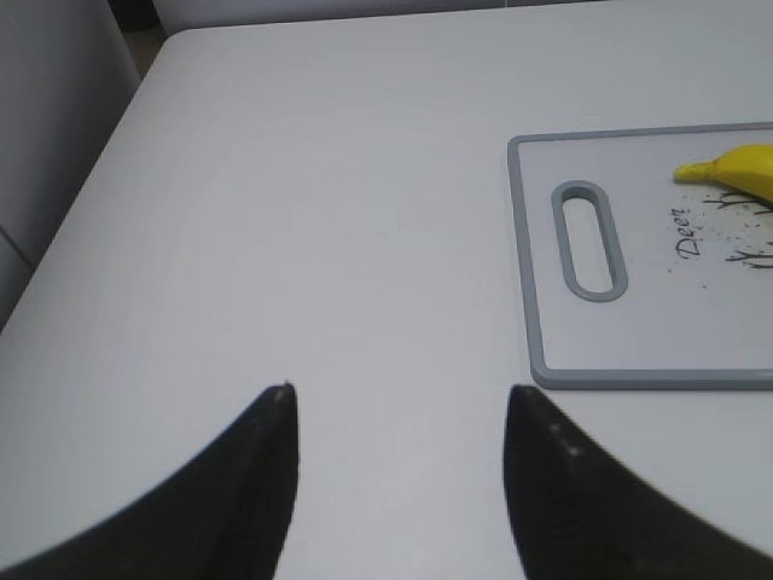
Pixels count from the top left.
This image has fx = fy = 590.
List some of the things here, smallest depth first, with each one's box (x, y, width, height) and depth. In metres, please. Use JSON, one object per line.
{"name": "gray cutting board", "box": [508, 123, 265, 266], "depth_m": 0.383}
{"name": "yellow banana", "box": [674, 144, 99, 58], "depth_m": 0.419}

